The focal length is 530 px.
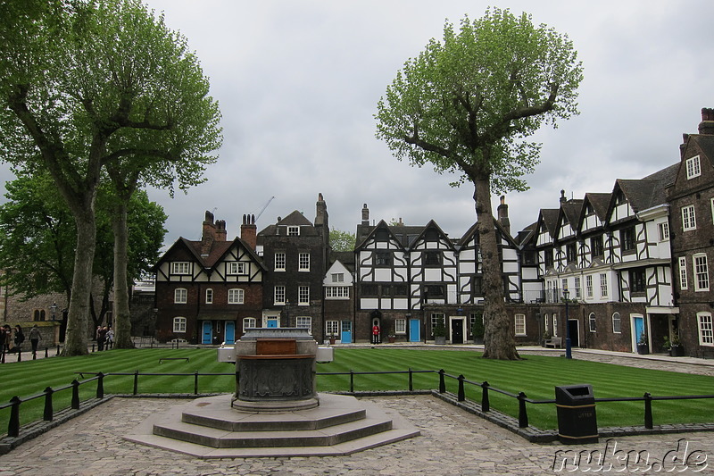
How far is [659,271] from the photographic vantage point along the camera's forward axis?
32219 mm

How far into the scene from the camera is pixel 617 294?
1432 inches

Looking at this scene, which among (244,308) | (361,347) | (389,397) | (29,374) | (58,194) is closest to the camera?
(389,397)

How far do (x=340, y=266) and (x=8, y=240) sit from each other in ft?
85.9

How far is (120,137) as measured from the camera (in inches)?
1160

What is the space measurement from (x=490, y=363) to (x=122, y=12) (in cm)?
2351

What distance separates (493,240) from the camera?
86.6ft

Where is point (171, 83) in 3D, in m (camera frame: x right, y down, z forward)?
(-9.23, -7.69, 26.45)

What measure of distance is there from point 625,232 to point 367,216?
26.2 metres

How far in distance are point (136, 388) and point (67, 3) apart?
10.3 m

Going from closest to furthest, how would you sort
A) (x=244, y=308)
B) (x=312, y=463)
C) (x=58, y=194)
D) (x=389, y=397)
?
1. (x=312, y=463)
2. (x=389, y=397)
3. (x=58, y=194)
4. (x=244, y=308)

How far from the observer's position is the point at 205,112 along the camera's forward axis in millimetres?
29500

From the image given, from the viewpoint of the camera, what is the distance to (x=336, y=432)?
9.74m

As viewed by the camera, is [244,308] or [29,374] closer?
[29,374]

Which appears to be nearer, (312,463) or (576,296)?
(312,463)

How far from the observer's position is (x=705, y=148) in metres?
28.0

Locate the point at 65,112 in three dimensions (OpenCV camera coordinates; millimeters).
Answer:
(-13673, -5905, 24906)

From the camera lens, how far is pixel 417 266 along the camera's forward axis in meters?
48.6

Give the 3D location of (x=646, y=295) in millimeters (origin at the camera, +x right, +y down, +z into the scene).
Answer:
(18159, 3581, 33281)

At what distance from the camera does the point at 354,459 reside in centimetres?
874

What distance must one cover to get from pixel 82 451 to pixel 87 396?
588 centimetres

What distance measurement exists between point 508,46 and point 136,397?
69.4ft

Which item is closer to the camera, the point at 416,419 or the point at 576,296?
the point at 416,419
